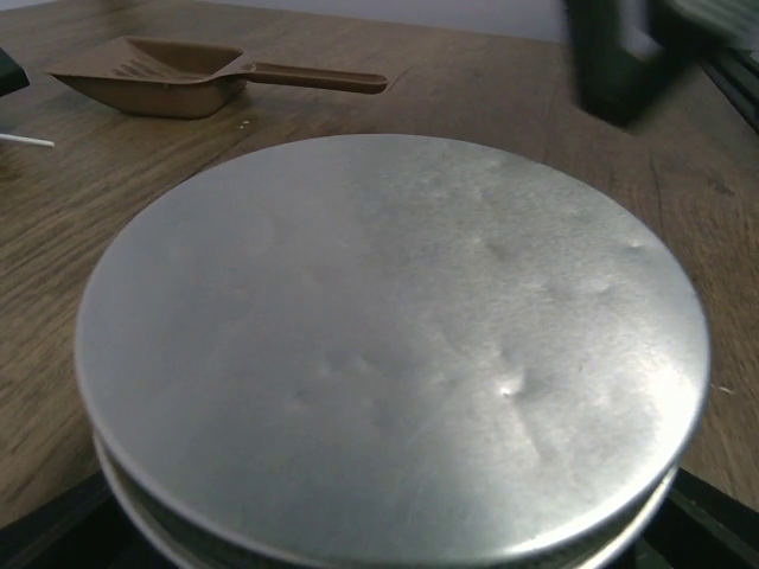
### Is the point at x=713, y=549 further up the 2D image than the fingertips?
no

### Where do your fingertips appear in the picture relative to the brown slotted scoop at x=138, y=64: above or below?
below

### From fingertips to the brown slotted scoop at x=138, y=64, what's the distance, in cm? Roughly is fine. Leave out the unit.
34

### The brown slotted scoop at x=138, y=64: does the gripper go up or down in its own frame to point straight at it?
up

